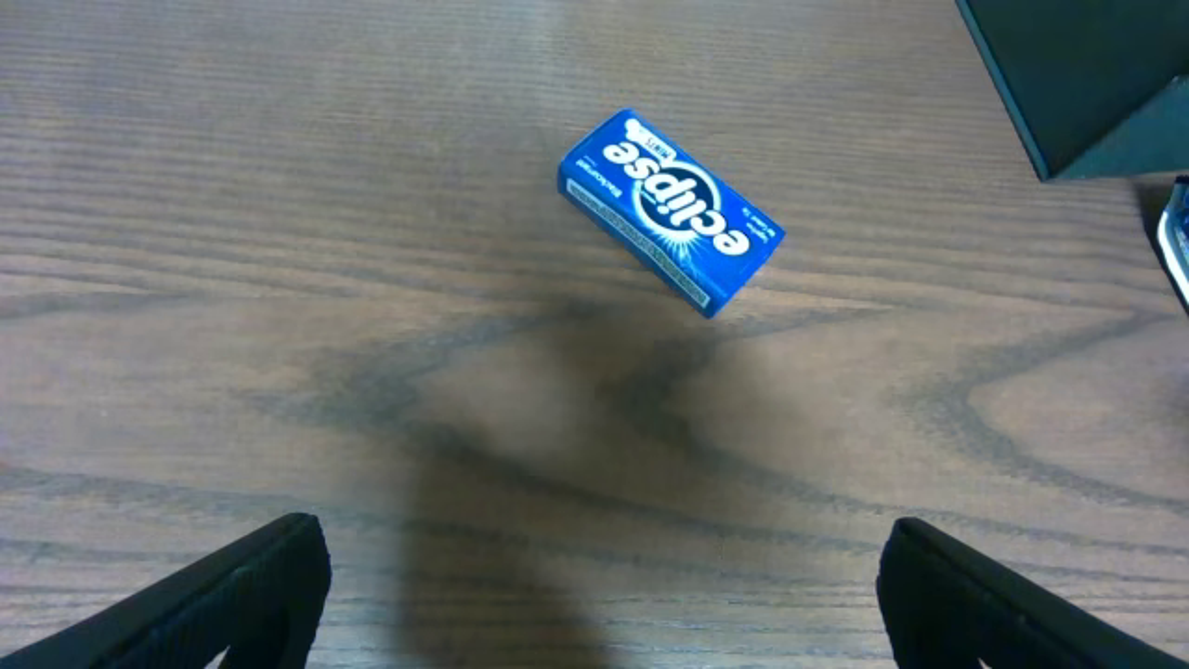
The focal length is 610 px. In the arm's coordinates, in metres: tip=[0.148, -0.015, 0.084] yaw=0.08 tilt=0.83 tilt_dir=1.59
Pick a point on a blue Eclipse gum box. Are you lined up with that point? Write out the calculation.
Blue Eclipse gum box: pixel (662, 205)
Going straight down, the gripper lands at: (572, 560)
Error right in the image ≈ 0.026 m
Error up in the image ≈ 0.115 m
Image right, in the arm's axes = (cos(yaw), sin(yaw)) = (cos(0.08), sin(0.08)) = (0.997, 0.080)
Image up, in the arm's axes = (-sin(yaw), cos(yaw)) = (-0.080, 0.997)
Move = error right · image right + error up · image up = 0.026 · (0.997, 0.080) + 0.115 · (-0.080, 0.997) = (0.017, 0.117) m
Target = tip + move = (0.148, -0.015) + (0.017, 0.117) = (0.165, 0.102) m
Length of the move = √(0.017² + 0.117²) = 0.118 m
Lined up (within 0.02 m)? 0.118 ≥ 0.02, so no
